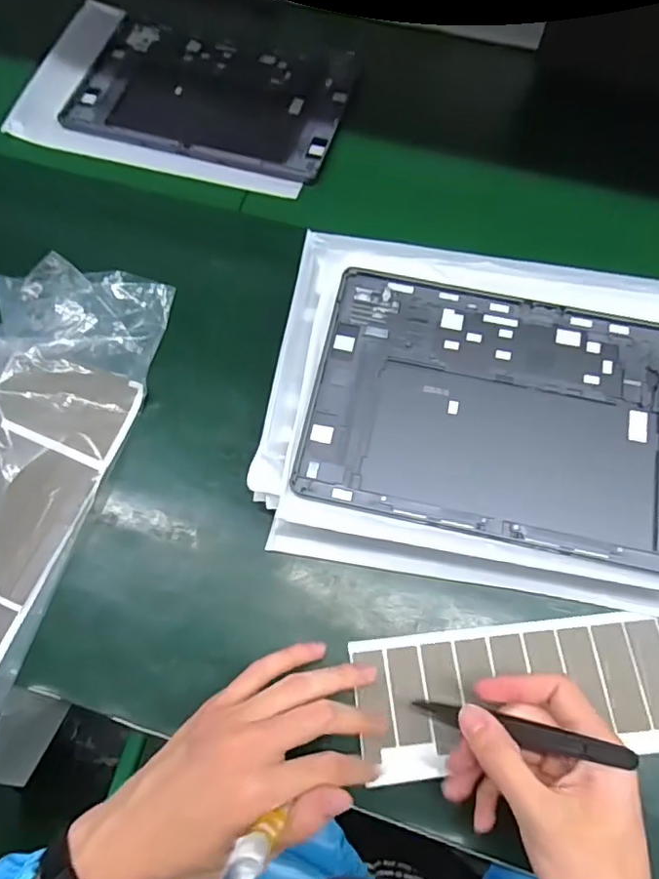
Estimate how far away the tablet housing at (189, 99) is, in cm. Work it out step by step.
Edge pixels: (92, 64), (340, 123)
True size ≈ 24.6 cm
Apparent size = √((340 - 92)² + (123 - 64)²) = 255 px
Focal length ≈ 560 px
Distance = focal length · true size / apparent size = 560 · 24.6 / 255 = 54.0 cm
